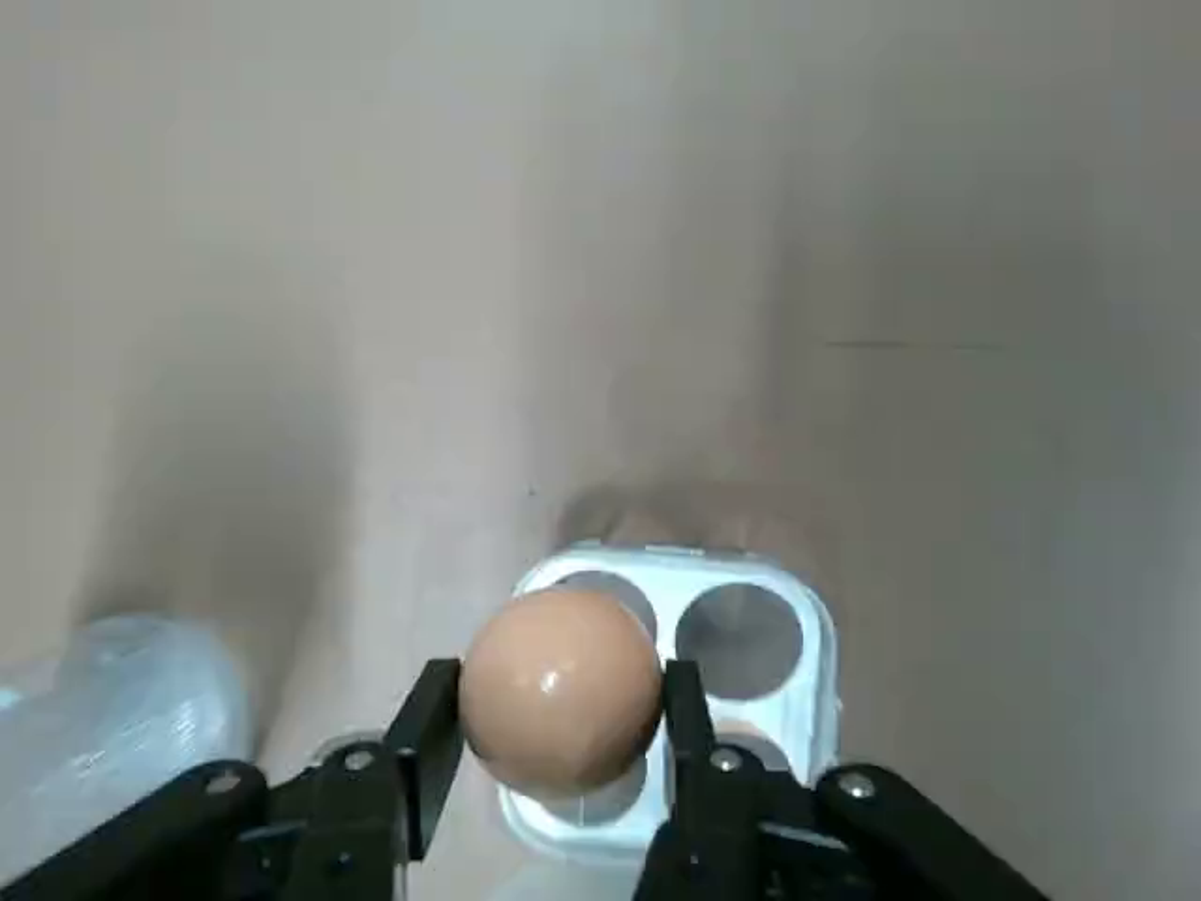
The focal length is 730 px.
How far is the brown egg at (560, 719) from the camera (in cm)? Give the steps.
Real size ≈ 4.0 cm
Edge pixels: (560, 588), (560, 796)
Apparent size = 796 - 588 = 208 px
Distance from the camera = focal length · real size / apparent size = 730 · 4.0 / 208 = 14.0 cm
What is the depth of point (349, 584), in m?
0.277
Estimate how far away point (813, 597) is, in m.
0.235
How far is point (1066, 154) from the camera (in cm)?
24.7
